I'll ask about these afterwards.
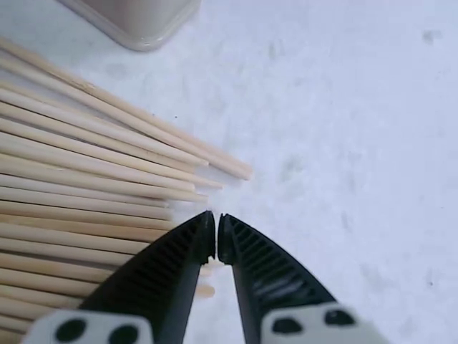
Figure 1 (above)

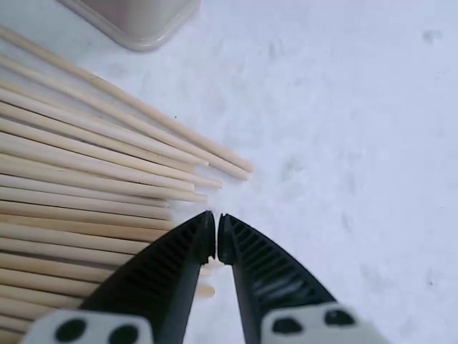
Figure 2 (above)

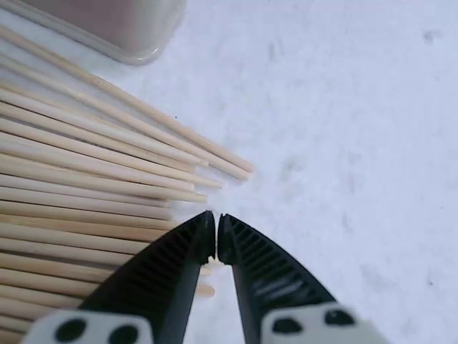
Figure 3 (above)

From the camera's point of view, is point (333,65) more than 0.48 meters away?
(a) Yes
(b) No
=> b
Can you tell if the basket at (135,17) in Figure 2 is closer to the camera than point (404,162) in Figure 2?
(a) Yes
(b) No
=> a
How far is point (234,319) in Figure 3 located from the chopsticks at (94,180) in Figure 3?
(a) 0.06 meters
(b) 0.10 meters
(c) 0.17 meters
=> b
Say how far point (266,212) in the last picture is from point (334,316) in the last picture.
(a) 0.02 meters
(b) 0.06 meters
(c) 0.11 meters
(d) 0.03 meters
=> c
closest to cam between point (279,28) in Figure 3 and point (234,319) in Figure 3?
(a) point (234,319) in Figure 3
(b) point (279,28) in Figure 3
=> a
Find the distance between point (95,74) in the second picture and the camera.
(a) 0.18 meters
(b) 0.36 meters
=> a
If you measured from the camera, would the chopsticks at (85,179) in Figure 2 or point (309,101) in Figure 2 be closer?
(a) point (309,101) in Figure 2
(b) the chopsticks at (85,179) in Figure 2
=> b
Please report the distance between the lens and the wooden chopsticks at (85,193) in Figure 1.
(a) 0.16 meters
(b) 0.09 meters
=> a
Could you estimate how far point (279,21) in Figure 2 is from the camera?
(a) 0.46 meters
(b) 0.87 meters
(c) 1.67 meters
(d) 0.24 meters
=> d
